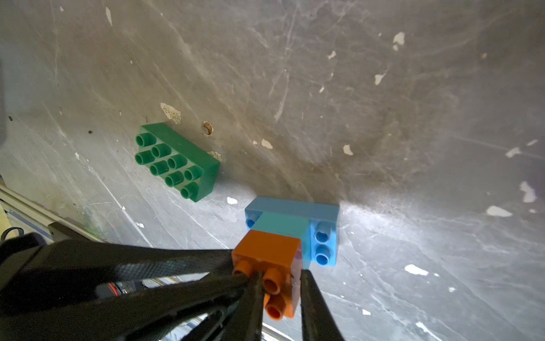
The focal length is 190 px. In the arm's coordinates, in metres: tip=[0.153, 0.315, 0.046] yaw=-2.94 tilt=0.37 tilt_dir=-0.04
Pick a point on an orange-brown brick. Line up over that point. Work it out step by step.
Orange-brown brick: at (265, 252)
Where the gripper would land: (279, 281)
Gap right in the image ≈ -0.006 m
Gap up in the image ≈ 0.016 m
Image right, in the arm's axes = (cos(yaw), sin(yaw)) = (cos(-2.94), sin(-2.94)) = (-0.980, -0.200)
Image up, in the arm's axes = (-sin(yaw), cos(yaw)) = (0.200, -0.980)
Move = gap right * image right + gap up * image up = -0.006 * (-0.980, -0.200) + 0.016 * (0.200, -0.980) = (0.009, -0.014) m
Target = tip + move = (0.153, 0.315) + (0.009, -0.014) = (0.162, 0.301) m
Distance to move = sqrt(0.009^2 + (-0.014)^2) = 0.017 m
Lined up before the move (within 0.02 m)? 0.017 < 0.02, so yes
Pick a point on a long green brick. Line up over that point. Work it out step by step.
Long green brick: at (174, 160)
Where the gripper would land: (279, 281)
Gap right in the image ≈ -0.086 m
Gap up in the image ≈ 0.041 m
Image right, in the arm's axes = (cos(yaw), sin(yaw)) = (cos(-2.94), sin(-2.94)) = (-0.980, -0.200)
Image up, in the arm's axes = (-sin(yaw), cos(yaw)) = (0.200, -0.980)
Move = gap right * image right + gap up * image up = -0.086 * (-0.980, -0.200) + 0.041 * (0.200, -0.980) = (0.092, -0.023) m
Target = tip + move = (0.153, 0.315) + (0.092, -0.023) = (0.245, 0.292) m
Distance to move = sqrt(0.092^2 + (-0.023)^2) = 0.095 m
Lined up before the move (within 0.02 m)? 0.095 >= 0.02, so no
